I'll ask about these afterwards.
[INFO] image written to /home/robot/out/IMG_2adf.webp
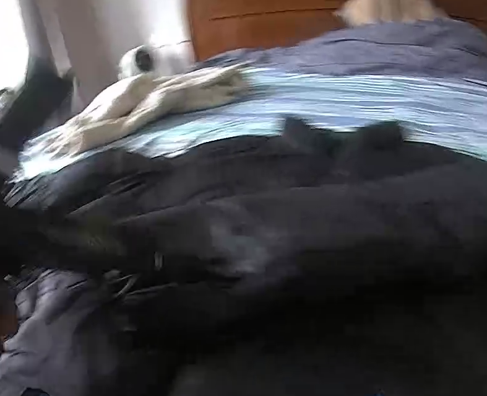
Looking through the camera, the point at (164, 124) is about 91 cm away.
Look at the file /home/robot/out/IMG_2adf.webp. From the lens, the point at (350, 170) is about 48 cm away.
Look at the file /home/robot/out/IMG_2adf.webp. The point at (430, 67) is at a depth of 124 cm.
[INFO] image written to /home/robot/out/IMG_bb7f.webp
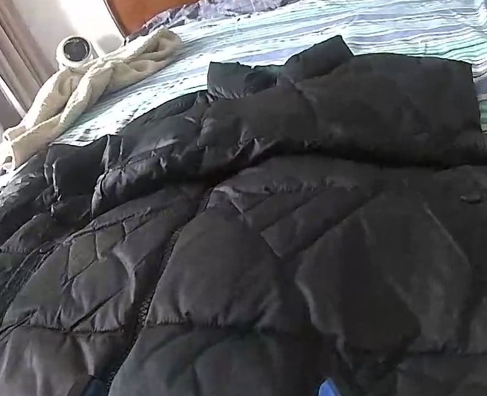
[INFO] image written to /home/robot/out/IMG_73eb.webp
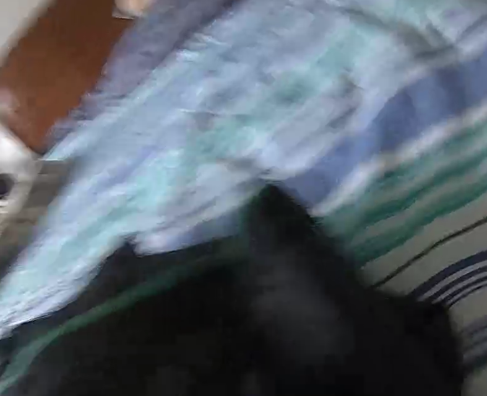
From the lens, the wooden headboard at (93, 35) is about 143 cm away.
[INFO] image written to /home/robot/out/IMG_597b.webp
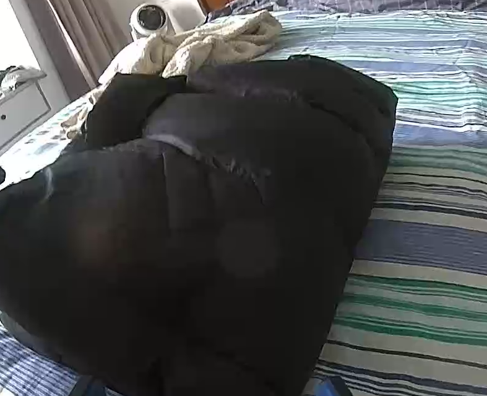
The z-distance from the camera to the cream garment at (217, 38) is 90 cm.
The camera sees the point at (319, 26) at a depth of 107 cm.
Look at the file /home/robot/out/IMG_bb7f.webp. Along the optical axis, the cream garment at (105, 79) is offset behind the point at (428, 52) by 36 cm.
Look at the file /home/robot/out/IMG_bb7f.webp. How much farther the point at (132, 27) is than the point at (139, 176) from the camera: 154 cm.
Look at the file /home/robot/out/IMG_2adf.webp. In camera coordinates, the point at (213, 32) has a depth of 194 cm.
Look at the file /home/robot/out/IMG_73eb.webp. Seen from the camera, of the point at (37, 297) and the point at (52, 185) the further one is the point at (52, 185).
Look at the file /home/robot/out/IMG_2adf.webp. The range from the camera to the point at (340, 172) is 47 cm.
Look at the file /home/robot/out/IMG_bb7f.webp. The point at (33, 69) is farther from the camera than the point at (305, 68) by 164 cm.
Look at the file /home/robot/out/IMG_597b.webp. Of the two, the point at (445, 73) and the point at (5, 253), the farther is the point at (445, 73).
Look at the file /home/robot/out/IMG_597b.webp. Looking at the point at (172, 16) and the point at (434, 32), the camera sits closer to the point at (434, 32).
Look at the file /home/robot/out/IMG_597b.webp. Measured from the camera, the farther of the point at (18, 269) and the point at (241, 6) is the point at (241, 6).
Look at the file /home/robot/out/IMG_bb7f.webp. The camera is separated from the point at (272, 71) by 51 cm.
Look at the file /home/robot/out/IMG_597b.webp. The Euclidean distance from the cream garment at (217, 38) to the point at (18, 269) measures 84 cm.
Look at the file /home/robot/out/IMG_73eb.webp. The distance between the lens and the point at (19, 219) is 78 cm.
